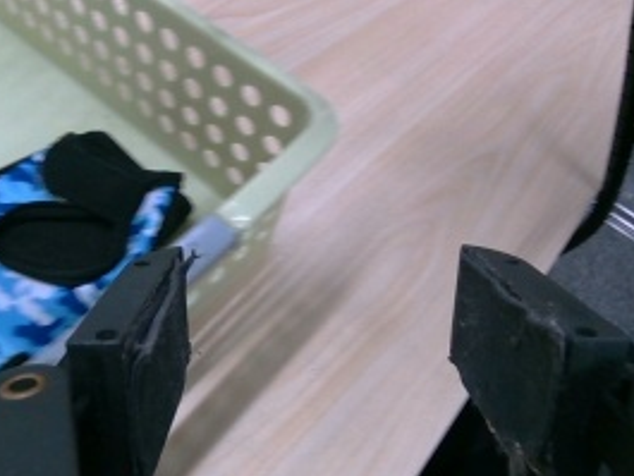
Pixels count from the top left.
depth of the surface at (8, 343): 17.6 cm
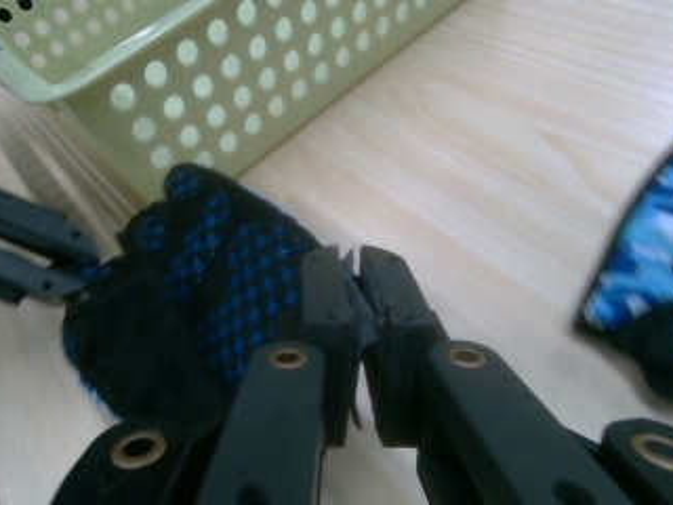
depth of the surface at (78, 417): 17.0 cm
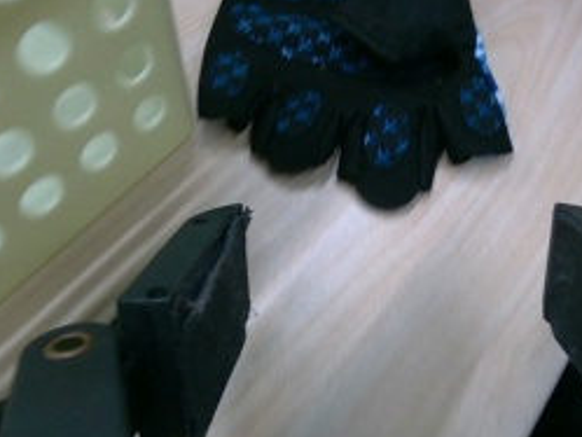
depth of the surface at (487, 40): 17.0 cm
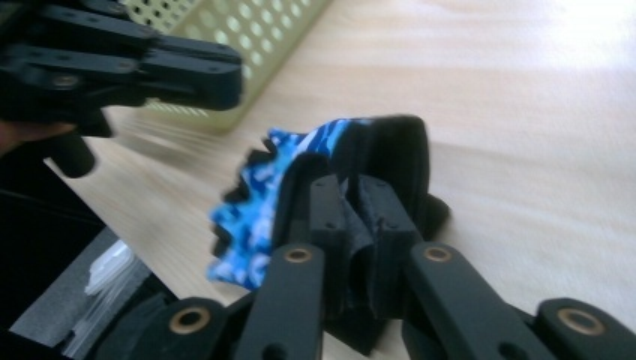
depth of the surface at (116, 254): 132.0 cm
